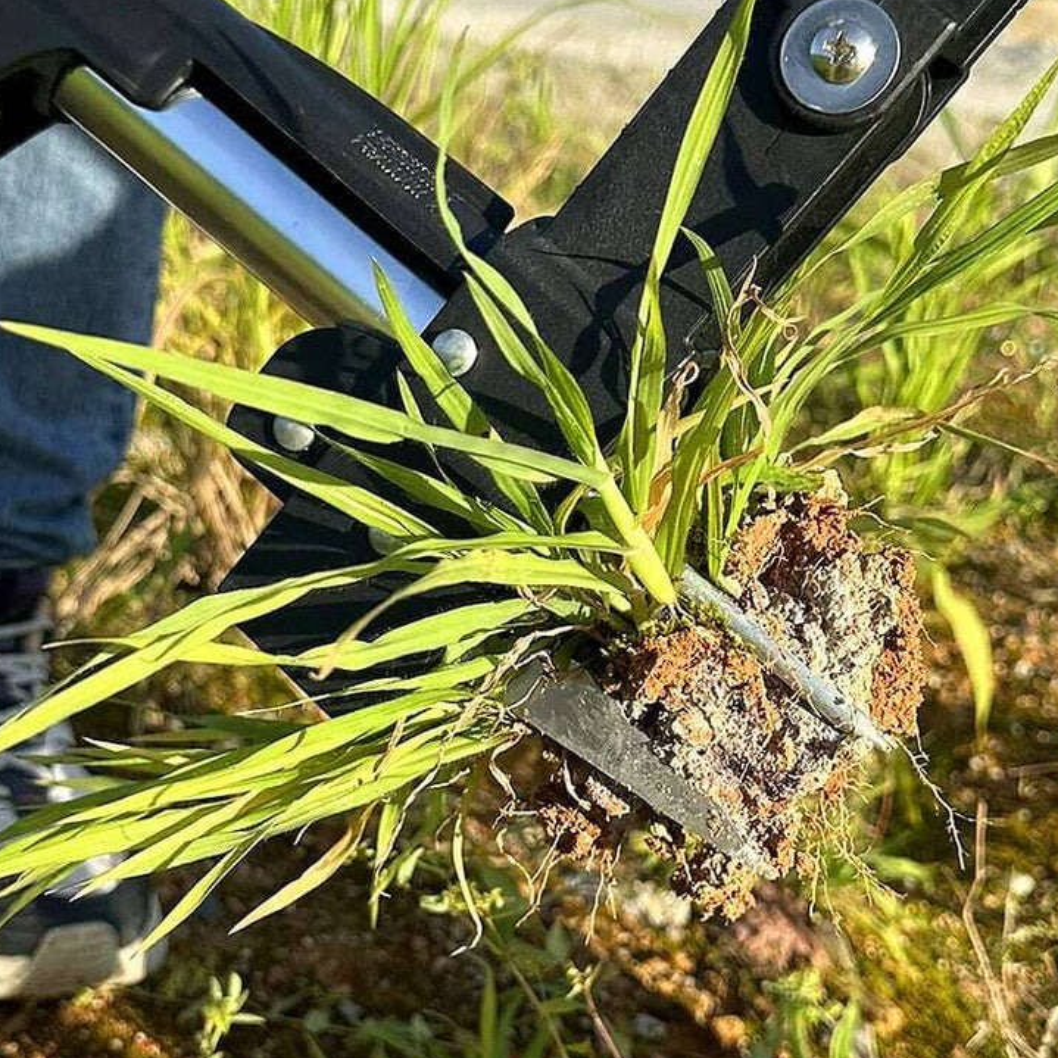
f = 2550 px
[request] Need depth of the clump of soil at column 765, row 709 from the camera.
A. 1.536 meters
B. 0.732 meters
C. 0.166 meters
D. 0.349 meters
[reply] B
